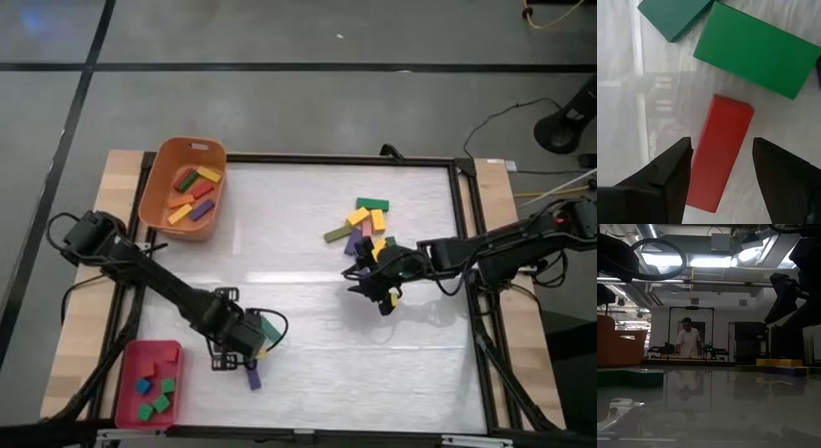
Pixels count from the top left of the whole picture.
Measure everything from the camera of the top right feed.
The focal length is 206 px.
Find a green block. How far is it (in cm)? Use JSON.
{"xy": [758, 47], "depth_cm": 10.5}
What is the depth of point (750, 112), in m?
0.116
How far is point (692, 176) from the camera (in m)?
0.133
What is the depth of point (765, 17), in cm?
11.6
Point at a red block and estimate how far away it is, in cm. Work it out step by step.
Pixel: (720, 151)
Edge pixels: (697, 147), (735, 160)
Span in the image = sqrt((735 - 697)**2 + (160 - 147)**2) = 40 px
Actual span ~ 2.5 cm
Distance = focal length * actual span / span in the image = 206 * 2.5 / 40 = 12.9 cm
